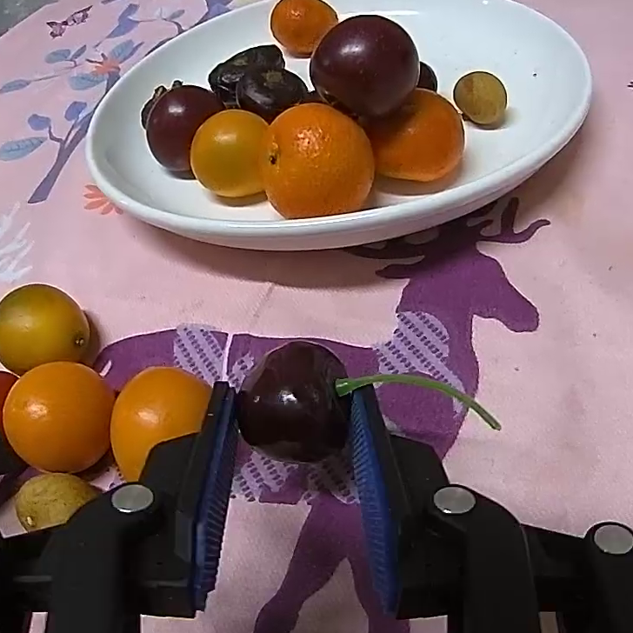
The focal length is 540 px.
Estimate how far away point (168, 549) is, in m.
0.071
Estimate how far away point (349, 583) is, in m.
0.125
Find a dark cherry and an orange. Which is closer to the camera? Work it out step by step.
Dark cherry: at (289, 407), depth ≈ 11.2 cm
Orange: at (317, 156), depth ≈ 18.2 cm
Depths: 11.2 < 18.2
Answer: dark cherry
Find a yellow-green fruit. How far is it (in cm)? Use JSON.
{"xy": [47, 501], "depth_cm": 13.3}
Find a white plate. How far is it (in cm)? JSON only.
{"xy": [463, 30], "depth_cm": 29.8}
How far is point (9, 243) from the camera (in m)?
0.265
